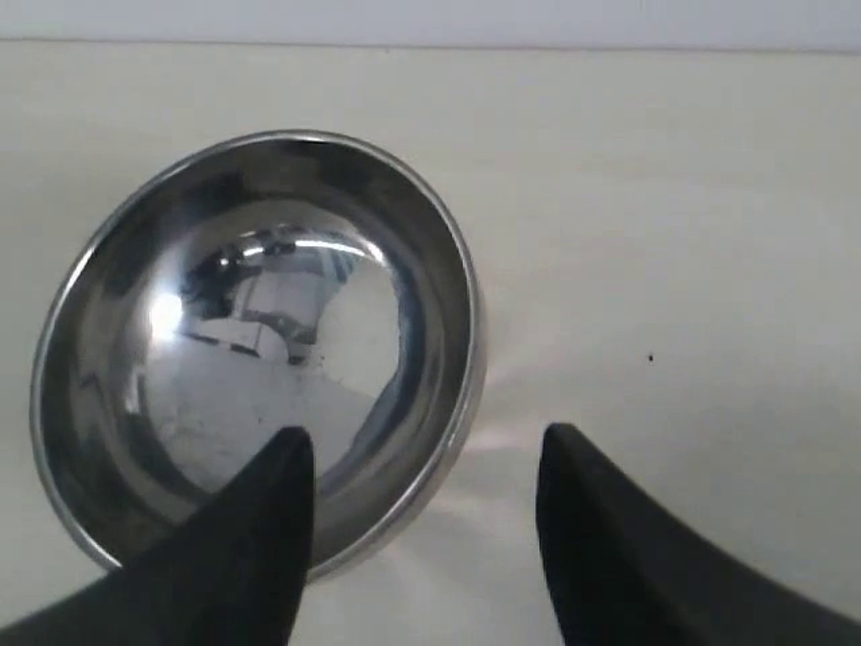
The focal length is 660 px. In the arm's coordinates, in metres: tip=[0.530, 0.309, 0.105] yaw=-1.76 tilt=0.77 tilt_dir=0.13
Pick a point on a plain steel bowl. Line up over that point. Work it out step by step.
Plain steel bowl: at (283, 281)
Where the gripper would land: (511, 508)
Offset right in the picture ≈ -0.068 m
Offset up in the picture ≈ 0.069 m
Picture right, in the arm's axes = (cos(yaw), sin(yaw)) = (cos(-1.76), sin(-1.76)) = (-0.188, -0.982)
Picture up, in the arm's axes = (-sin(yaw), cos(yaw)) = (0.982, -0.188)
Move = offset right × picture right + offset up × picture up = -0.068 × (-0.188, -0.982) + 0.069 × (0.982, -0.188) = (0.081, 0.054) m
Target = tip + move = (0.530, 0.309) + (0.081, 0.054) = (0.611, 0.363) m
Distance to move = √(0.081² + 0.054²) = 0.097 m
Lined up already (within 0.02 m)? 0.097 ≥ 0.02, so no
